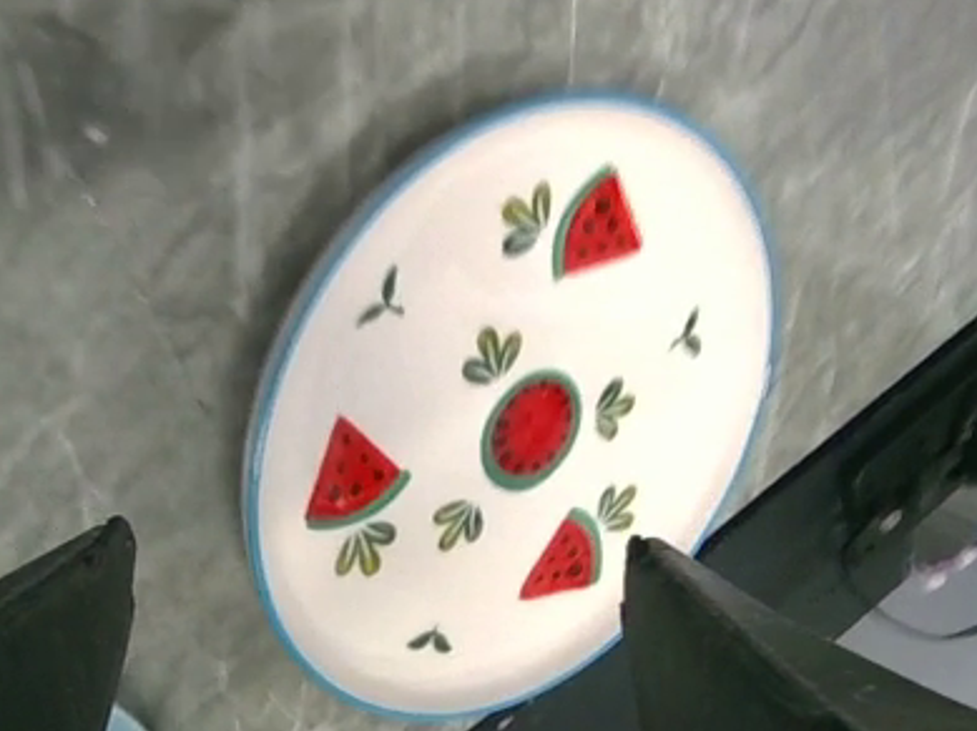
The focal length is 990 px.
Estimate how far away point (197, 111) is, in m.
0.231
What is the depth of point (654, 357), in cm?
34.2
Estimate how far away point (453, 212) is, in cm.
27.0
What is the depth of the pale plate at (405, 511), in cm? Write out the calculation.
Physical span ≈ 20.0 cm
Opposite edges: (292, 649), (721, 156)
Span in the image = √((721 - 292)² + (649 - 156)²) = 654 px
Distance = focal length × physical span / span in the image = 990 × 20.0 / 654 = 30.3 cm
